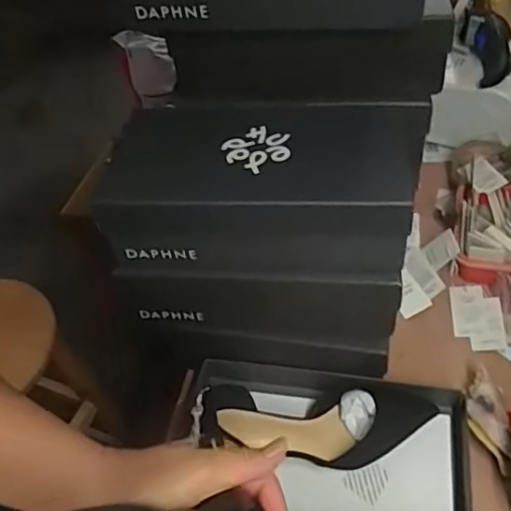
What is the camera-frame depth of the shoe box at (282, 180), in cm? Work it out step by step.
Opposite edges: (93, 191), (415, 188)
True size parallel to the image plane ≈ 34.8 cm
Size in the image = √((415 − 93)² + (191 − 188)²) = 322 px
Focal length ≈ 570 px
Distance = focal length × true size / size in the image = 570 × 34.8 / 322 = 61.6 cm
